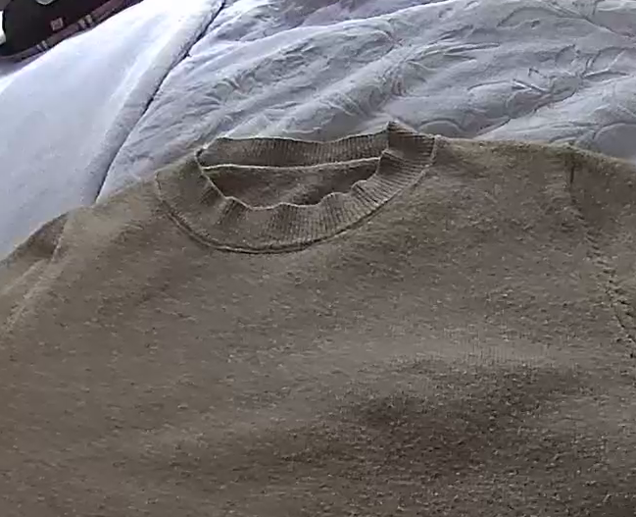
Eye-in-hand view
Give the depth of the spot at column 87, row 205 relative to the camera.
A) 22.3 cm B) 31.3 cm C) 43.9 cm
C) 43.9 cm
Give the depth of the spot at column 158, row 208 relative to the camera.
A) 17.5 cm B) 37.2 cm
B) 37.2 cm
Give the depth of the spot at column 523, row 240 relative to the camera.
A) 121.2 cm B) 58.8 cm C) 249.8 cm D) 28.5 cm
D) 28.5 cm
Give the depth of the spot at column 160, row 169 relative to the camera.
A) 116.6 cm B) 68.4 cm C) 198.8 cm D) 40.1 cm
D) 40.1 cm
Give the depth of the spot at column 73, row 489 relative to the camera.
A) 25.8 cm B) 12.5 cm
A) 25.8 cm
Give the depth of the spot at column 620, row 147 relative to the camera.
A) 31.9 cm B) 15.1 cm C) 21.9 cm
A) 31.9 cm
